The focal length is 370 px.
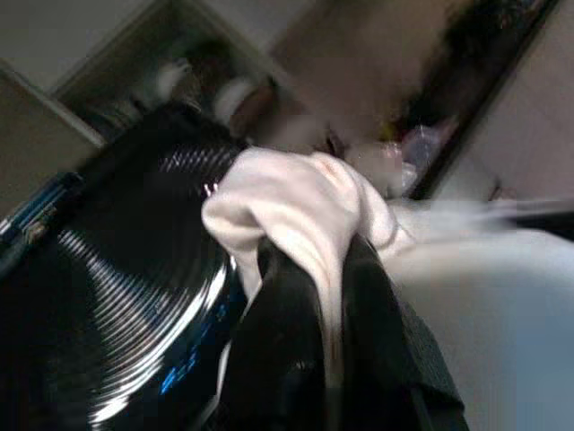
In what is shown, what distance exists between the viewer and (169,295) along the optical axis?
53.3 centimetres

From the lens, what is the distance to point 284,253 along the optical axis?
2.97 inches

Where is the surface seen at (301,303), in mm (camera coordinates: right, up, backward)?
(2, -15, -64)

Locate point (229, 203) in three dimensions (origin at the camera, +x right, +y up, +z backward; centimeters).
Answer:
(-1.5, 0.4, -9.2)

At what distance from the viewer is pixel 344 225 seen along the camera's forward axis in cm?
8.3

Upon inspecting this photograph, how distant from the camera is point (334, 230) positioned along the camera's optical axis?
78mm

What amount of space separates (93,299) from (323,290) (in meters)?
0.555

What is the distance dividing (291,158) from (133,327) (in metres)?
0.505

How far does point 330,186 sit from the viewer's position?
3.85 inches

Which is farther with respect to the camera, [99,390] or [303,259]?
[99,390]

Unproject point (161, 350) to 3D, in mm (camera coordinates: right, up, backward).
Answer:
(-175, -184, -506)

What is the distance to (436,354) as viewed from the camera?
0.063 metres

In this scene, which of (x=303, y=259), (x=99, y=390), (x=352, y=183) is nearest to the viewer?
(x=303, y=259)

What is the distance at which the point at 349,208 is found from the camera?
0.306ft

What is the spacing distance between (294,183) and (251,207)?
0.52 inches

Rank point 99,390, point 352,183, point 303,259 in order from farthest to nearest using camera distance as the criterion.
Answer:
point 99,390 → point 352,183 → point 303,259

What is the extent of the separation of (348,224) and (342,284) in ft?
0.064

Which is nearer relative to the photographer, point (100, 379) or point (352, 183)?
point (352, 183)

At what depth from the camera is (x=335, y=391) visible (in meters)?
0.064

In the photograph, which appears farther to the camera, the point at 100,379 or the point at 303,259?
the point at 100,379

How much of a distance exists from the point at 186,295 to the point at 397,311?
50.3 centimetres

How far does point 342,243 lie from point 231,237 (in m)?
0.033

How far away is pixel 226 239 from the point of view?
0.097 metres
